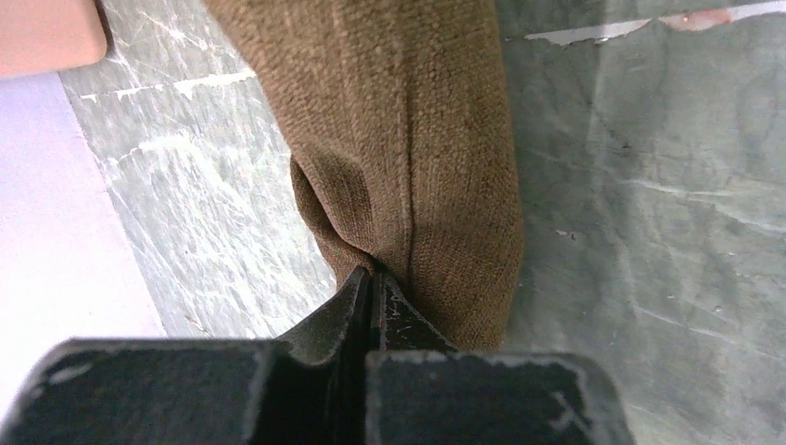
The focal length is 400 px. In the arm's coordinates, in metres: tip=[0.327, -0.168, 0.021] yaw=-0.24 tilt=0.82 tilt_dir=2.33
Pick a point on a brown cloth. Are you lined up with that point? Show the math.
Brown cloth: pixel (380, 71)
Spot straight below the gripper: (396, 259)
Error right in the image ≈ 0.026 m, ignoring height (the point only appears left of the landing spot because of the viewpoint)
Error up in the image ≈ 0.074 m
Image right, in the arm's axes = (cos(yaw), sin(yaw)) = (cos(-0.24), sin(-0.24)) = (0.971, -0.238)
Image up, in the arm's axes = (-sin(yaw), cos(yaw)) = (0.238, 0.971)
Move = error right × image right + error up × image up = 0.026 × (0.971, -0.238) + 0.074 × (0.238, 0.971) = (0.043, 0.066) m
New position = tip + move = (0.327, -0.168) + (0.043, 0.066) = (0.370, -0.102) m
Length of the move = √(0.043² + 0.066²) = 0.079 m
Lined up (within 0.02 m)? 0.079 ≥ 0.02, so no
